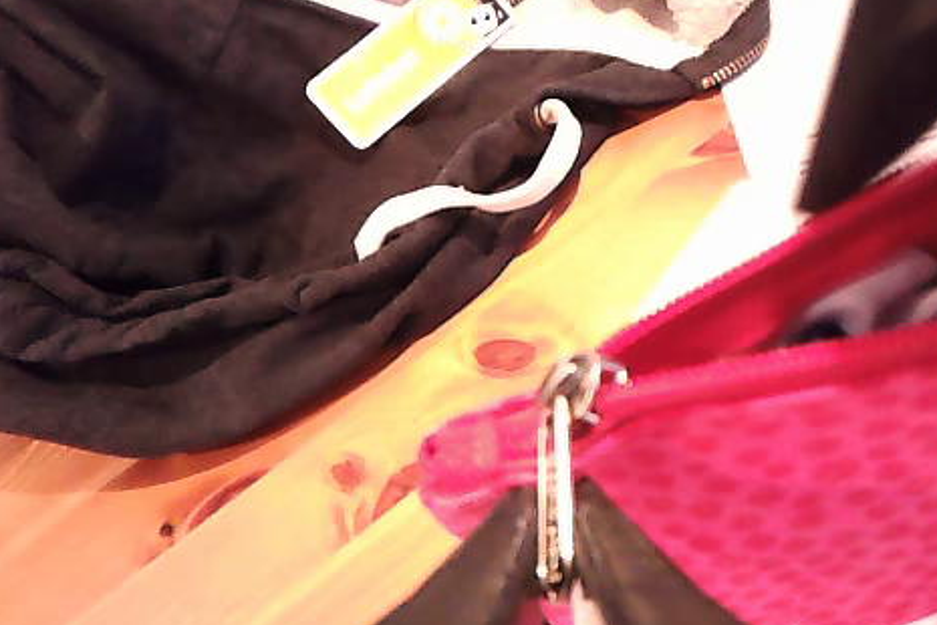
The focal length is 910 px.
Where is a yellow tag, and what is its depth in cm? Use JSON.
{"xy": [458, 15], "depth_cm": 41.5}
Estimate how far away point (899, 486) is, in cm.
14.5
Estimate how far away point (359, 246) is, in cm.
35.5
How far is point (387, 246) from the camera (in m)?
0.331
